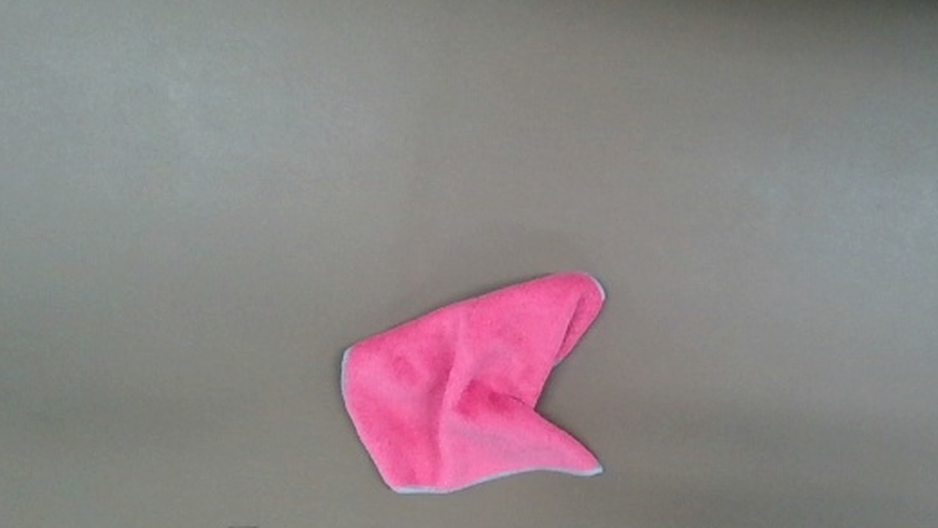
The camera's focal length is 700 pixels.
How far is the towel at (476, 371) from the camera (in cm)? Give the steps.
Real size ≈ 15.0 cm
Edge pixels: (468, 301), (489, 479)
Size in pixels = √((489 − 468)² + (479 − 301)²) = 179 px
Depth = focal length × real size ÷ size in pixels = 700 × 15.0 ÷ 179 = 58.7 cm
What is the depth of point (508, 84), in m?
0.555
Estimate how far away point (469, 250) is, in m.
0.567
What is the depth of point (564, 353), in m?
0.574
